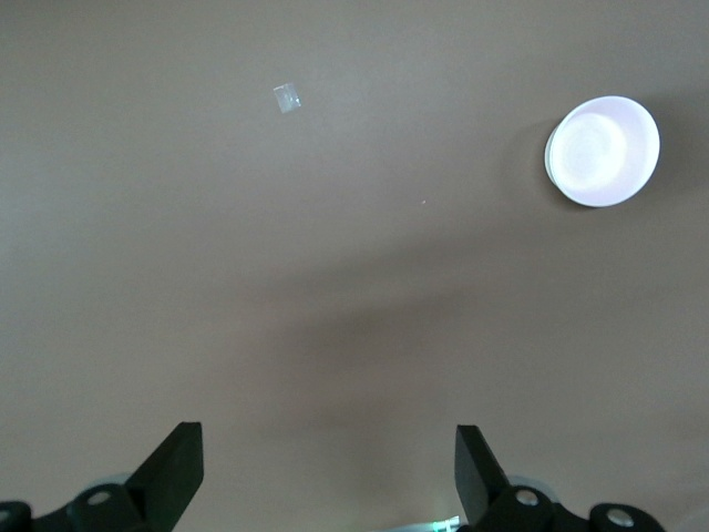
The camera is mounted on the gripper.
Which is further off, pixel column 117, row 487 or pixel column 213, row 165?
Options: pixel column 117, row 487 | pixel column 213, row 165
pixel column 213, row 165
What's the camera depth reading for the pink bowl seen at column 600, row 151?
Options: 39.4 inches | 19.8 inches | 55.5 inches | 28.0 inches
19.8 inches
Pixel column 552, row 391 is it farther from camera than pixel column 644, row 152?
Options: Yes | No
Yes
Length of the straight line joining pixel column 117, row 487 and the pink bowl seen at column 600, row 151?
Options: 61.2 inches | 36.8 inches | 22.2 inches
22.2 inches
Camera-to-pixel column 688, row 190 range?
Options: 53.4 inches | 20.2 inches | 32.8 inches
20.2 inches
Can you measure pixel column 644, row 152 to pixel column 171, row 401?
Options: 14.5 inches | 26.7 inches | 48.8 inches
26.7 inches
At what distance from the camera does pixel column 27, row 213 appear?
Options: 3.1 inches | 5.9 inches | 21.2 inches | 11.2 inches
21.2 inches
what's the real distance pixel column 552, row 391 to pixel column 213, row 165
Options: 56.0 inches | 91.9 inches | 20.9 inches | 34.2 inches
20.9 inches
